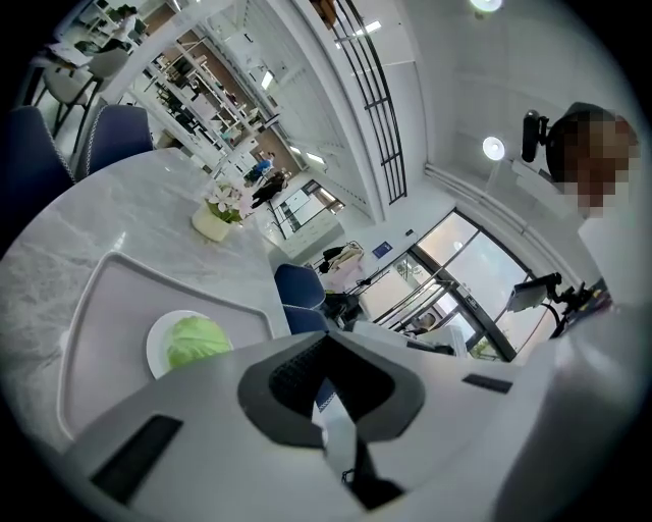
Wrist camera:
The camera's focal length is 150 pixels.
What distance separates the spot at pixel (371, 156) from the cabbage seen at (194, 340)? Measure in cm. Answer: roughly 326.7 cm
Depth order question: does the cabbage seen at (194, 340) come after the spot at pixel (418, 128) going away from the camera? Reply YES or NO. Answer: NO
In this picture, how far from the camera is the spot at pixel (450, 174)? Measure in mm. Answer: roughly 2694 mm
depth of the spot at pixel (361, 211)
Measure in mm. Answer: roughly 3977 mm
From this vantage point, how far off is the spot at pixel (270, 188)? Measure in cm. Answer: roughly 330.3 cm
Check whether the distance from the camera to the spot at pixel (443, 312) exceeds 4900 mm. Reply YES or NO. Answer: NO
